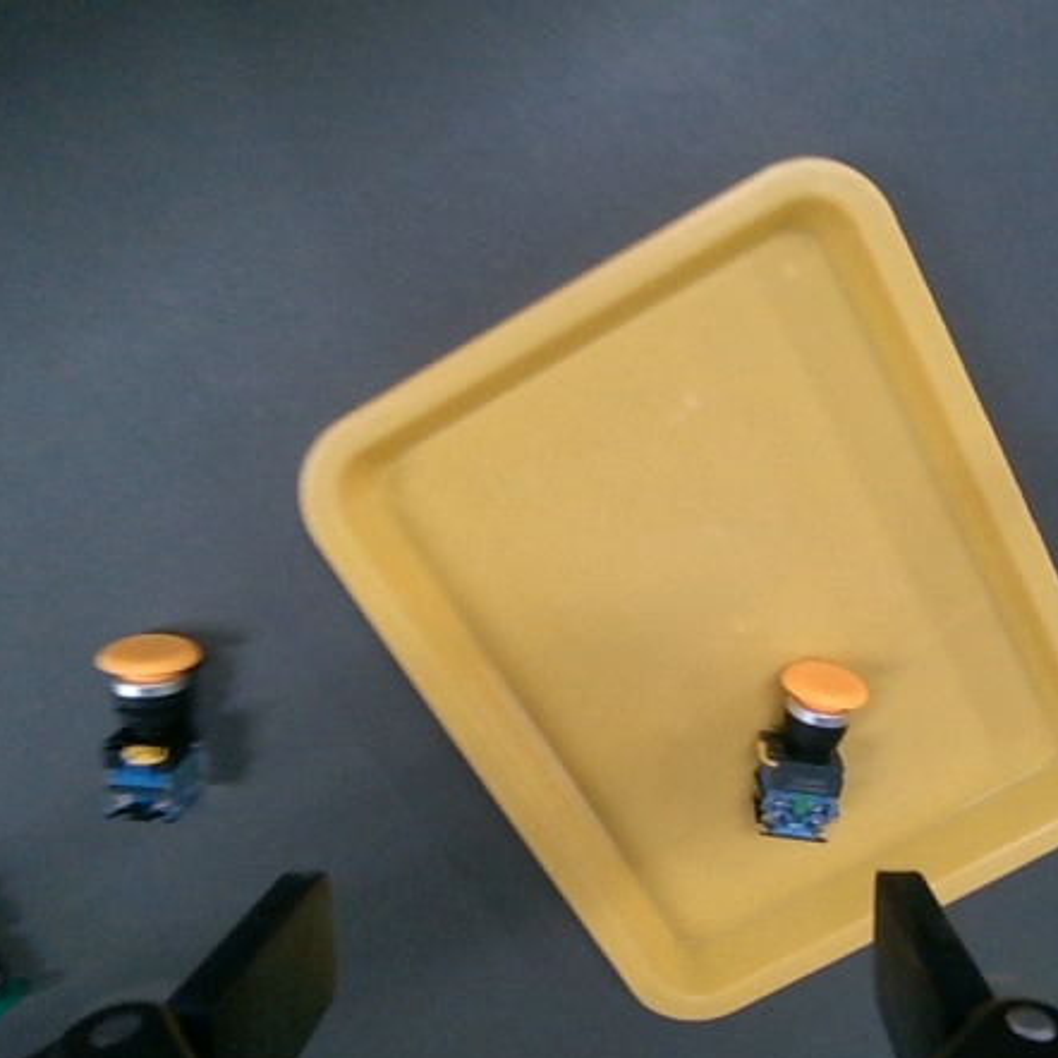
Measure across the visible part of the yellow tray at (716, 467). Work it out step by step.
Actual span ~ 26.3 cm
Edge pixels: (469, 761), (1001, 457)
Span in pixels = sqrt((1001 - 469)**2 + (761 - 457)**2) = 613 px
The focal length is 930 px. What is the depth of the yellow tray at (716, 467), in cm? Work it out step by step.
Distance from the camera = focal length * actual span / span in pixels = 930 * 26.3 / 613 = 39.9 cm
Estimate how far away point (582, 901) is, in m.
0.433
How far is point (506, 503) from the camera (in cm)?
40.7
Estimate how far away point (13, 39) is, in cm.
35.3
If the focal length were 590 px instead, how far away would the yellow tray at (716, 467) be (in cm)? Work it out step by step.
Distance from the camera = focal length * actual span / span in pixels = 590 * 26.3 / 613 = 25.3 cm
